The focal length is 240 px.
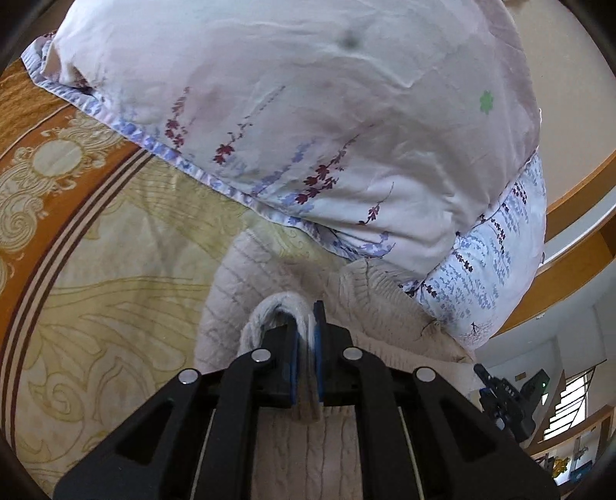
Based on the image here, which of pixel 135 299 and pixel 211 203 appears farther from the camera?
pixel 211 203

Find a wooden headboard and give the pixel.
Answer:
(577, 199)

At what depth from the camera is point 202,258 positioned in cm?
14.0

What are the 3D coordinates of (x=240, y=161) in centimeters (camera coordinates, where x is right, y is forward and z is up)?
(-4.3, 14.1, 5.8)

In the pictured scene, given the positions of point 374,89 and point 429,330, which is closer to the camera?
point 374,89

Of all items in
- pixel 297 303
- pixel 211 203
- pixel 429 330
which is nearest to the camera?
pixel 297 303

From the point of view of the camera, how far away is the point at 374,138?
0.140 meters

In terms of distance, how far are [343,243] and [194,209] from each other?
140 millimetres

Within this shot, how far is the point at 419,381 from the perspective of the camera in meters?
0.061

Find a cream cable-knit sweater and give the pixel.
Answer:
(231, 292)

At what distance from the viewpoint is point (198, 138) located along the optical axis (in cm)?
12.6

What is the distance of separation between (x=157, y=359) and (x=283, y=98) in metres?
0.151

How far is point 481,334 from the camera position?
371mm

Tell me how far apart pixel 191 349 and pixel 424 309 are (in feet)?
0.987

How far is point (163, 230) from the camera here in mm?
127

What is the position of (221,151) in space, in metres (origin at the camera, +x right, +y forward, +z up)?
(-0.054, 0.135, 0.064)

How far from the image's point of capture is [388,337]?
23.4 centimetres

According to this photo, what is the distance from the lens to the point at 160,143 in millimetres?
136

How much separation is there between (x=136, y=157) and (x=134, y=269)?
8.8 centimetres
